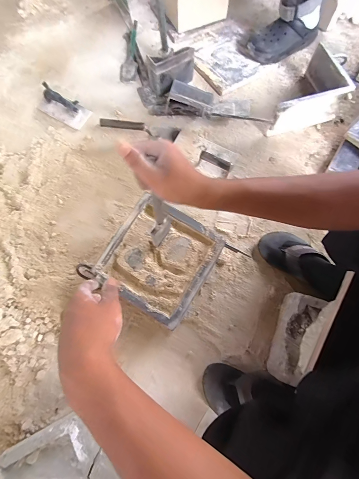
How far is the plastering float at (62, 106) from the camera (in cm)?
85.2
